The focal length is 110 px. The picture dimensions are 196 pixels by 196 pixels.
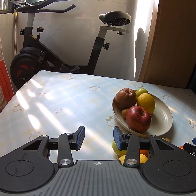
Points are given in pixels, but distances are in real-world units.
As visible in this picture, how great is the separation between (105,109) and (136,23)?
0.70 meters

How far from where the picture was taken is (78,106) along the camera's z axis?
34.1 centimetres

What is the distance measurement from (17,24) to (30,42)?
1.650 feet

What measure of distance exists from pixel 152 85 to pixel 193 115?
244mm

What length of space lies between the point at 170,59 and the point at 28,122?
0.64 metres

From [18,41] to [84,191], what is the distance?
139.0 centimetres

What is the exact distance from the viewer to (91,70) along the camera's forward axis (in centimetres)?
85.3

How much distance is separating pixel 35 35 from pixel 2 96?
0.53m

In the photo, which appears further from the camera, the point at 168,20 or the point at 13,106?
the point at 168,20

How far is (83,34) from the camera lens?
940 millimetres

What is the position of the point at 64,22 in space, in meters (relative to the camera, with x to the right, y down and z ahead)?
(-0.323, -0.720, 0.863)

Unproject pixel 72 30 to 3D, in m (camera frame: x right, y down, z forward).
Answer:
(-0.243, -0.641, 0.916)

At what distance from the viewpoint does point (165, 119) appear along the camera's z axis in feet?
0.99

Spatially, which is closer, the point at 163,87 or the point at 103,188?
the point at 103,188

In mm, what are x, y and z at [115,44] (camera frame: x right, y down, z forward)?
(169, -511, 991)

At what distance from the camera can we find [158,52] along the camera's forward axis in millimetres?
443

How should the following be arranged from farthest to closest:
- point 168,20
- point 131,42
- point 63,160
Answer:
1. point 131,42
2. point 168,20
3. point 63,160

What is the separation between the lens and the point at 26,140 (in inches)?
8.72

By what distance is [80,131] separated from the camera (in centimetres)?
12.3

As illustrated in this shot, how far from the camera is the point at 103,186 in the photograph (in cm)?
4.0

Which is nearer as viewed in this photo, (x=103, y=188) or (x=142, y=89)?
(x=103, y=188)

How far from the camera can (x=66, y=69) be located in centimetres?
64.7

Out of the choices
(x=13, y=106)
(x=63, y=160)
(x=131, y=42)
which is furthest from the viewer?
(x=131, y=42)
